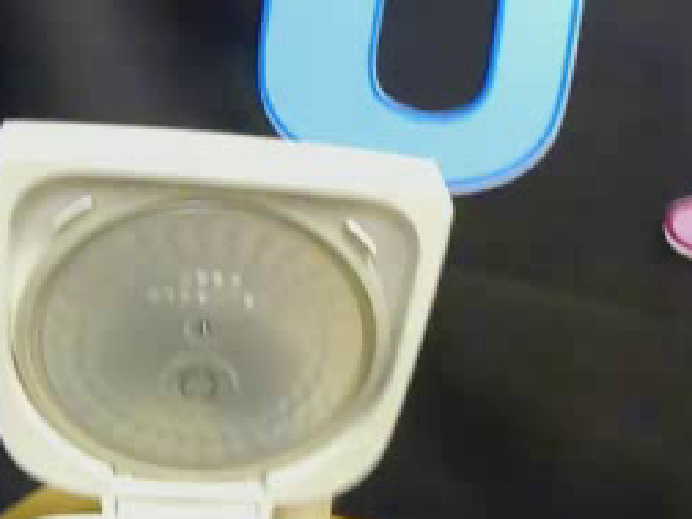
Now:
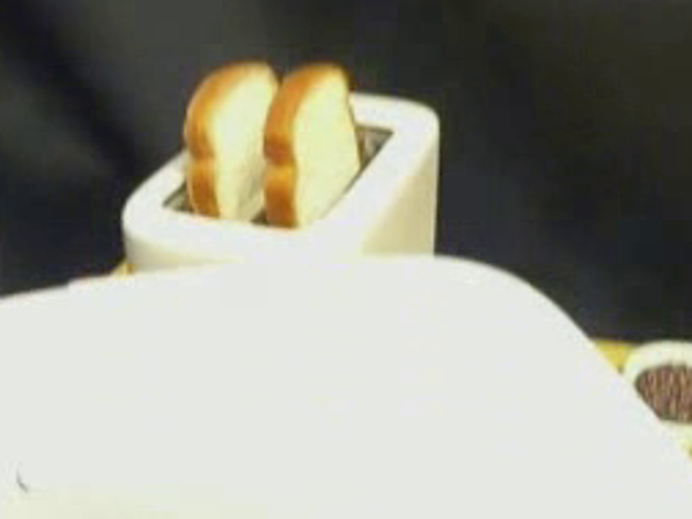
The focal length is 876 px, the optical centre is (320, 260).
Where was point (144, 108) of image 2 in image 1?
hidden
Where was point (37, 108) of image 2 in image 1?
hidden
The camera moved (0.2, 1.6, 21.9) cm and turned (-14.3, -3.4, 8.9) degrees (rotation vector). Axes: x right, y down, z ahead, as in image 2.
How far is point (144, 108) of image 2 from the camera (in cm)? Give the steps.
In image 1: hidden, so can't triangulate
Depth ≈ 65.5 cm
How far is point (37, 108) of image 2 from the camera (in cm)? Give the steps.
In image 1: hidden, so can't triangulate
Depth ≈ 69.0 cm
